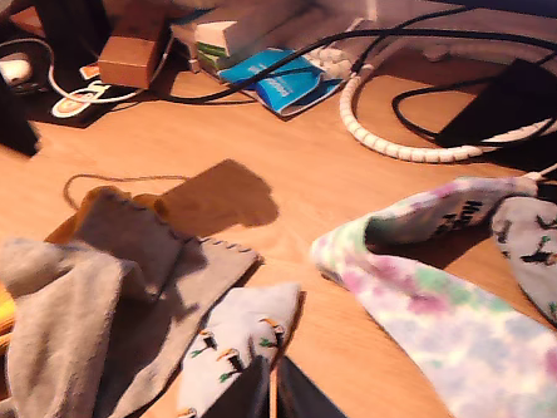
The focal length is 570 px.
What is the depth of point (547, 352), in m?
0.29
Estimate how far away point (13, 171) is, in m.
0.60
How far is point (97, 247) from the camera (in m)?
0.41
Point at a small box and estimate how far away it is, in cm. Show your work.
Position in the image: (133, 44)
Edge pixels: (111, 33), (160, 56)
Size in pixels = √((160 − 111)² + (56 − 33)²) = 54 px
Real size ≈ 6.5 cm
Depth = focal length × real size / size in pixels = 570 × 6.5 / 54 = 68.6 cm
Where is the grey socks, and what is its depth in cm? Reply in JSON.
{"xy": [92, 314], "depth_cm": 34.2}
